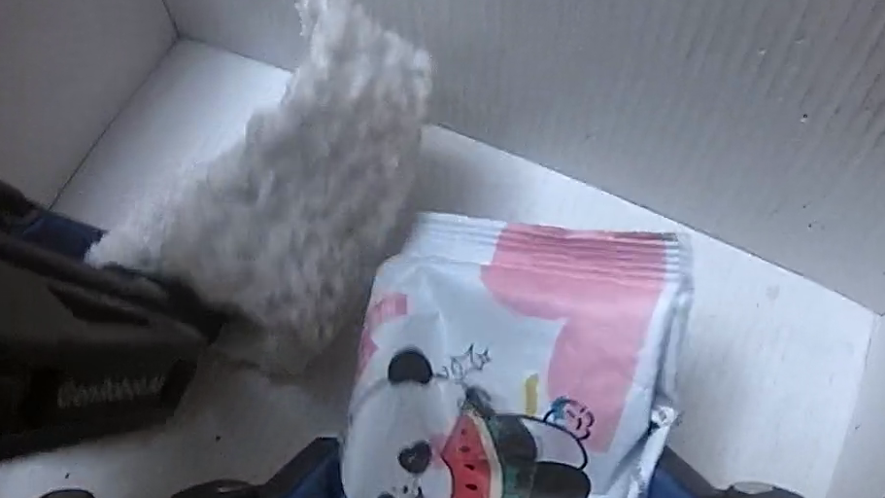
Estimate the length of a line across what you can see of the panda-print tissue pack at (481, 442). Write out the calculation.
Real span ≈ 5.9 cm
Opposite edges: (348, 411), (650, 482)
Apparent span = √((650 − 348)² + (482 − 411)²) = 310 px
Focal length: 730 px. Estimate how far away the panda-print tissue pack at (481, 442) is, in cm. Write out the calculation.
Distance = focal length × real span ÷ apparent span = 730 × 5.9 ÷ 310 = 13.9 cm
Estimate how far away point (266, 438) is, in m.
0.194
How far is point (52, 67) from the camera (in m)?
0.198
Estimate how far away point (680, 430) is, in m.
0.199
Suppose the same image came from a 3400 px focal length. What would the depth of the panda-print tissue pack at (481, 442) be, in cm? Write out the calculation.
Distance = focal length × real span ÷ apparent span = 3400 × 5.9 ÷ 310 = 64.7 cm
